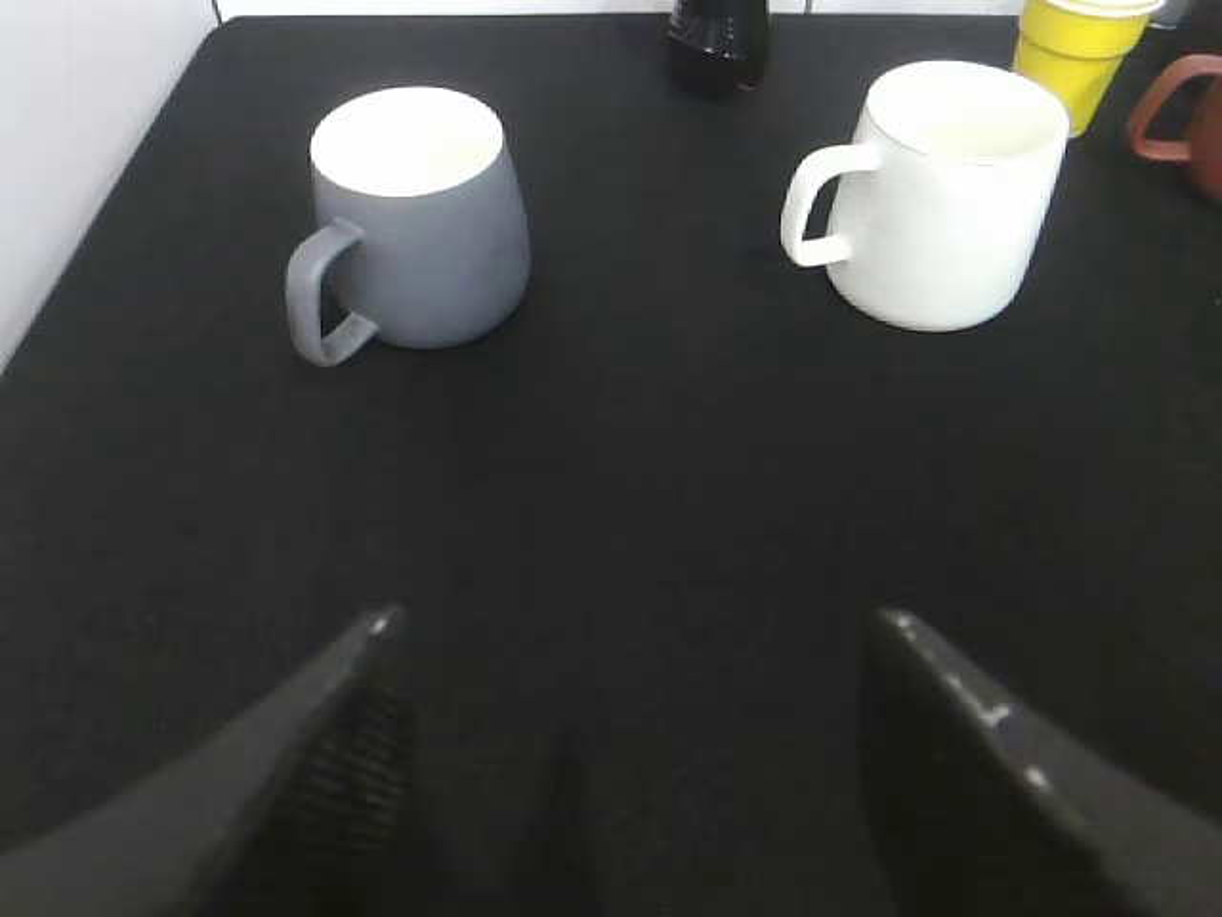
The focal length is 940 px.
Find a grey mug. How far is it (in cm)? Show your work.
Pixel: (415, 220)
Edges: (378, 90), (420, 348)
Apparent size = √((420 - 378)² + (348 - 90)²) = 261 px
True size ≈ 11.0 cm
Distance from the camera = focal length × true size / apparent size = 940 × 11.0 / 261 = 39.6 cm
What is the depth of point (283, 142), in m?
0.529
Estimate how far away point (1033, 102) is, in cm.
40.9
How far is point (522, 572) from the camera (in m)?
0.338
